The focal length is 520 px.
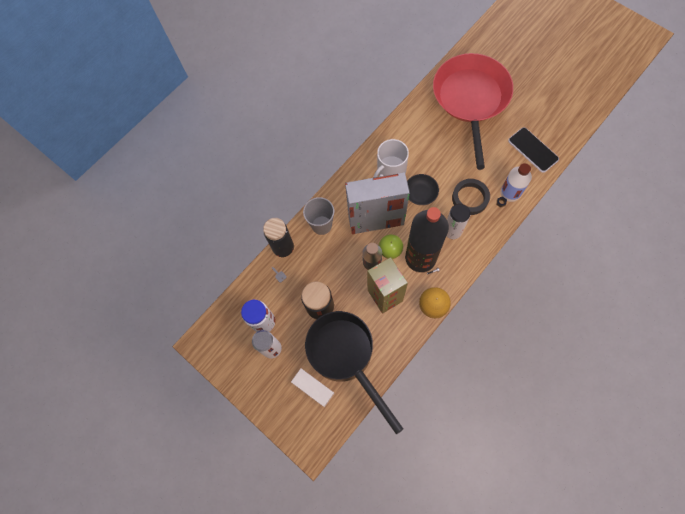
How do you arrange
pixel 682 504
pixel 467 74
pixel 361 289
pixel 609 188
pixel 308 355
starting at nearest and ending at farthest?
pixel 308 355 < pixel 361 289 < pixel 467 74 < pixel 682 504 < pixel 609 188

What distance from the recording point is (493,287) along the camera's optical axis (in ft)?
7.51

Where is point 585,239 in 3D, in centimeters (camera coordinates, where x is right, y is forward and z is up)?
(108.6, 233.8, 7.9)

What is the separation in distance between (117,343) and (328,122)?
1.42 meters

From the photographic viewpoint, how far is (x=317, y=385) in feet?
4.39

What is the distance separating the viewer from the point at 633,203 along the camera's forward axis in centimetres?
238.1

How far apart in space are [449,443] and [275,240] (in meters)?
1.24

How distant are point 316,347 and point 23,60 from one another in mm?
1601

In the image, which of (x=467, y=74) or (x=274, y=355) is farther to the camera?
(x=467, y=74)

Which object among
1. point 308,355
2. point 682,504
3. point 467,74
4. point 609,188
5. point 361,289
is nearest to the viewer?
point 308,355

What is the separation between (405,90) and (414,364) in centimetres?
136.1

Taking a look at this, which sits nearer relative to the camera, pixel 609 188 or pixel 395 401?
pixel 395 401

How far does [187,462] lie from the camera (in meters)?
2.12

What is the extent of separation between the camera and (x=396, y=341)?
1.39m

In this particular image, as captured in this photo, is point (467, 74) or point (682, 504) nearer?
point (467, 74)

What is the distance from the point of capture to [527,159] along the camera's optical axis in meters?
1.54

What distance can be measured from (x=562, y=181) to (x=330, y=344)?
159.6 cm

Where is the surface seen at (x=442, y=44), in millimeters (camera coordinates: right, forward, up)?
(517, 2708, 1098)

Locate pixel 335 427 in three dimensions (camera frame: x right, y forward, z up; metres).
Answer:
(-0.019, 1.328, -0.432)

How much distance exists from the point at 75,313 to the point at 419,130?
5.707 feet

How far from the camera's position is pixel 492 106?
159.7 centimetres

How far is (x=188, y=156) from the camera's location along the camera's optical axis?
8.440 ft

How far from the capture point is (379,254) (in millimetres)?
1374
